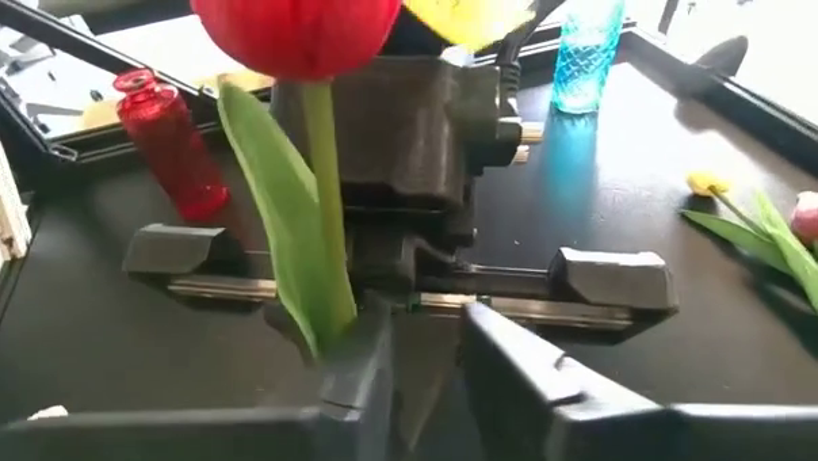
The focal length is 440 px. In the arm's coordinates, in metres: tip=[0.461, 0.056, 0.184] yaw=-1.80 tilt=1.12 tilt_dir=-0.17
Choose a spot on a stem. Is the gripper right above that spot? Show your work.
Stem: pixel (325, 204)
Spot straight below the gripper: (442, 388)
Offset right in the image ≈ -0.018 m
Offset up in the image ≈ 0.000 m
Image right, in the arm's axes = (cos(yaw), sin(yaw)) = (cos(-1.80), sin(-1.80)) = (-0.227, -0.974)
Image up, in the arm's axes = (-sin(yaw), cos(yaw)) = (0.974, -0.227)
Move = offset right × image right + offset up × image up = -0.018 × (-0.227, -0.974) + 0.000 × (0.974, -0.227) = (0.004, 0.018) m
New position = tip + move = (0.461, 0.056) + (0.004, 0.018) = (0.465, 0.074) m
Distance to move = √(0.004² + 0.018²) = 0.018 m
Lined up (within 0.02 m)? 0.018 < 0.02, so yes
